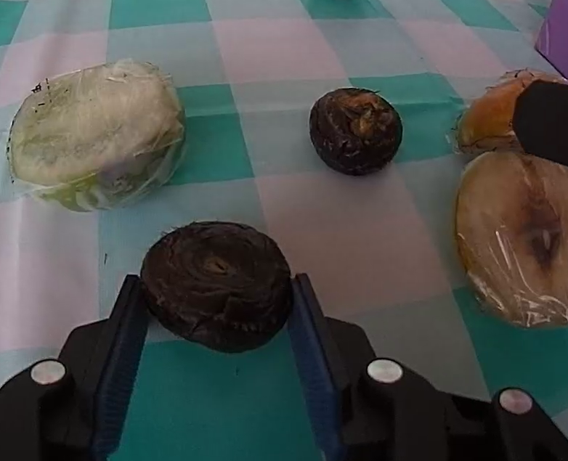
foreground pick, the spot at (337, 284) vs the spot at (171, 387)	the spot at (171, 387)
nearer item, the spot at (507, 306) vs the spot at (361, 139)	the spot at (507, 306)
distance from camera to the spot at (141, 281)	109 mm
